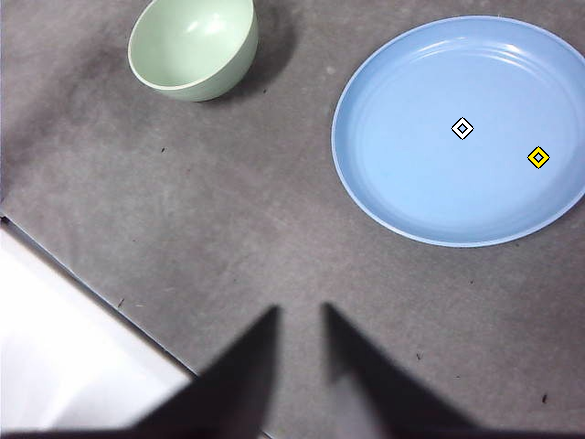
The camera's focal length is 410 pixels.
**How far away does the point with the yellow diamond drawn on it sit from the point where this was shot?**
Approx. 0.316 meters.

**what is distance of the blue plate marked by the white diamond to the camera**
Approx. 0.342 meters.

